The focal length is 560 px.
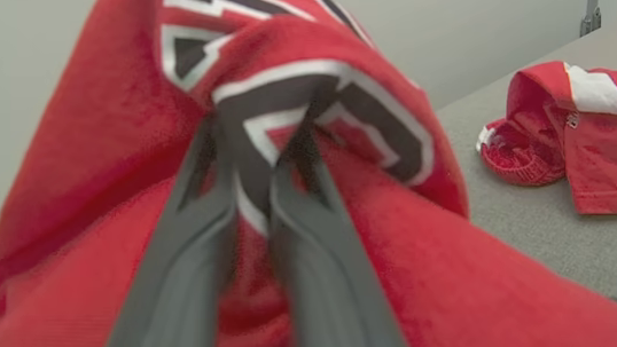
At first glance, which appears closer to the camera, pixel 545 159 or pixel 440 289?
pixel 440 289

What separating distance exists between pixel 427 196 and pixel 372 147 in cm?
1.8

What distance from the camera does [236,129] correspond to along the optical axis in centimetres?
8.8

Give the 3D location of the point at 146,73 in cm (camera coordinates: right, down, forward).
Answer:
(-3.0, -1.8, 10.1)

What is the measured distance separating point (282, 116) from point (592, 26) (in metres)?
1.60

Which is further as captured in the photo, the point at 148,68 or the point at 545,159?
the point at 545,159

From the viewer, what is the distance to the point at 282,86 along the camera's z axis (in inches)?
3.37

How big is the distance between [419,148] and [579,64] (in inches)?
29.26

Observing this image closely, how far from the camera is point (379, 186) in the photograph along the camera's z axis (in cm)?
10.4

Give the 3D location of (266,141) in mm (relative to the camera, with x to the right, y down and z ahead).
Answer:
(-6, -5, 87)

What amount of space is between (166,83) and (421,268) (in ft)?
0.18

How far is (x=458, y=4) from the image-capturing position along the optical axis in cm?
106.1

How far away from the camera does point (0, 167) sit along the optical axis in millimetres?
579

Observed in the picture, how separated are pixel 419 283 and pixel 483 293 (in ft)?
0.04

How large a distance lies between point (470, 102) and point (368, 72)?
2.116ft

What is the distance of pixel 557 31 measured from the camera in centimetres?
139.0

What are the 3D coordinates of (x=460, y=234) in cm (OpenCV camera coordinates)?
(2.7, 1.0, 10.3)

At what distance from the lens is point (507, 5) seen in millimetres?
1185

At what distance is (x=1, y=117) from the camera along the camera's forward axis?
561 mm

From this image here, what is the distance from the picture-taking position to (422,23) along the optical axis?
3.315 ft
